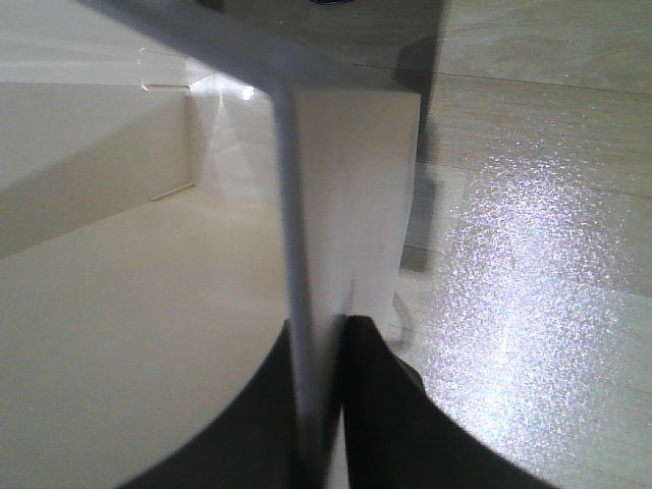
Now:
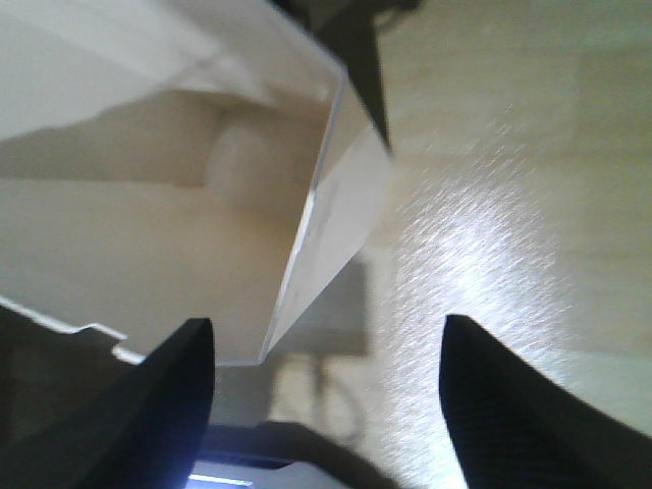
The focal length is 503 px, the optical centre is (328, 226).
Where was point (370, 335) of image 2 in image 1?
[431, 254]
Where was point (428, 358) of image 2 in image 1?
[485, 281]
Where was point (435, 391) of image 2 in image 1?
[487, 313]
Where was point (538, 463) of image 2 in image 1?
on the gripper
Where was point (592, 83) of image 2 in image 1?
out of view
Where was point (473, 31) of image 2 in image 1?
out of view
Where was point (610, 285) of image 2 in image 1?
out of view
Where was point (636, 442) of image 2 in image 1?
on the gripper
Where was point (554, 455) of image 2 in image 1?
on the gripper
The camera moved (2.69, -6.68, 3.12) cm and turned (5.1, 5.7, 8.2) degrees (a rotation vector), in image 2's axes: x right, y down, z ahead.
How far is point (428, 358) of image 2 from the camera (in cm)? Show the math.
Match in image 1: (485, 281)
Lens distortion: small
Corrected for the turn = (485, 281) rotated by (-5.1, -5.7, -8.2) degrees = (442, 305)
Parallax in y = 305 − 358 = -53 px
Pixels from centre = 305 − 226 = 79 px
Depth = (focal length × move down − pixels from centre × move ahead) / parallax = (503 × (-6.68) − 79 × 3.12) / (-53) = (-3360.04 − 246.48) / (-53) = -3606.52 / (-53) = 68.0 cm
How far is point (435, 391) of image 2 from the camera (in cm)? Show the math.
Match in image 1: (487, 313)
Lens distortion: small
Corrected for the turn = (487, 313) rotated by (-5.1, -5.7, -8.2) degrees = (450, 337)
Parallax in y = 337 − 391 = -54 px
Pixels from centre = 337 − 226 = 111 px
Depth = (focal length × move down − pixels from centre × move ahead) / parallax = (503 × (-6.68) − 111 × 3.12) / (-54) = (-3360.04 − 346.32) / (-54) = -3706.36 / (-54) = 68.6 cm
